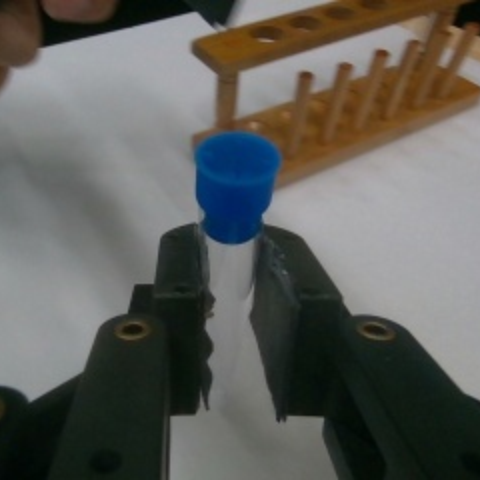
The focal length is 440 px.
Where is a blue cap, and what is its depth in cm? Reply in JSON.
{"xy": [237, 185], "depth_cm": 6.8}
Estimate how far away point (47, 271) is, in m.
0.25
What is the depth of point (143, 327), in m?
0.07
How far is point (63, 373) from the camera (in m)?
0.21
